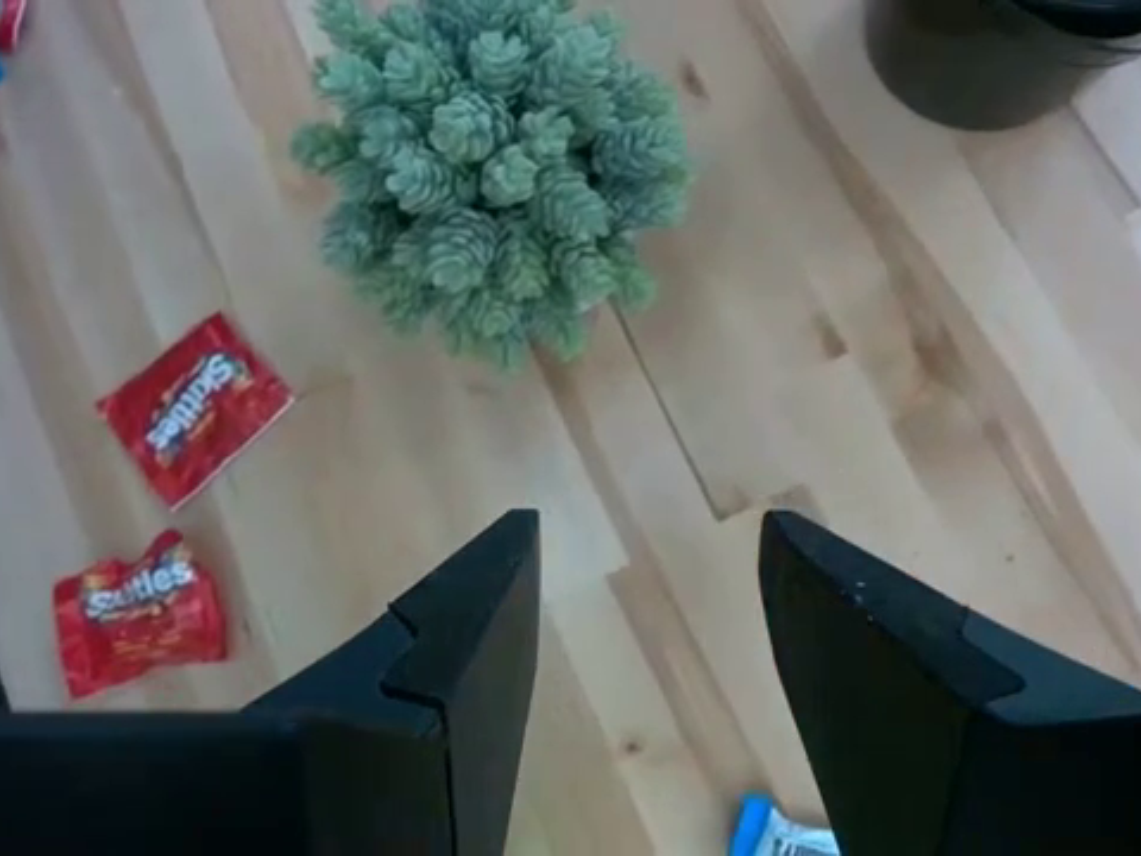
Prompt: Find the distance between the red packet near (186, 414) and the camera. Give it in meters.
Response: About 0.39 m.

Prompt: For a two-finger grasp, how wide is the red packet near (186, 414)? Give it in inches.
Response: Best guess: 3 in.

